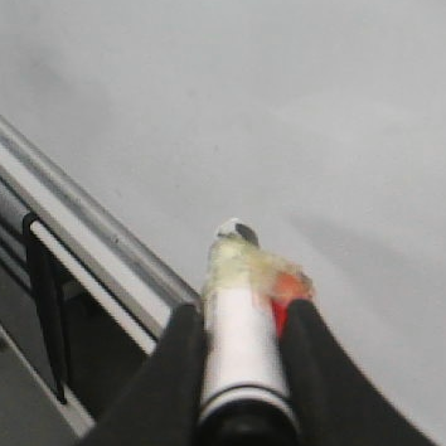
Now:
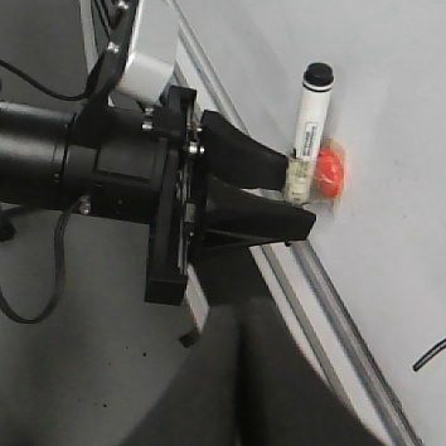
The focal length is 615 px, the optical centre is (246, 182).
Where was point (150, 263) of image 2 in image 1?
moved
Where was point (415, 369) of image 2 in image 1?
hidden
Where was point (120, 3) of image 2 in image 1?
moved
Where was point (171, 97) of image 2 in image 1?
moved
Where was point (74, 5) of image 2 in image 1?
out of view
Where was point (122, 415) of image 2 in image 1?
out of view
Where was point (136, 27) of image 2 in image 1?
moved
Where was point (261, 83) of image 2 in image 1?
[61, 111]
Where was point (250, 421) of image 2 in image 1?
on the gripper
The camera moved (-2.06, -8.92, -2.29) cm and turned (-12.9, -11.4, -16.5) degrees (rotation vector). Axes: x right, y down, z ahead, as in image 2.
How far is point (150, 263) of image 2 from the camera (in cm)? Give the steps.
Match in image 1: it moved, so can't triangulate
Estimated depth ≈ 27.2 cm
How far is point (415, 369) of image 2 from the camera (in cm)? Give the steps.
Match in image 1: hidden, so can't triangulate
Estimated depth ≈ 32.8 cm
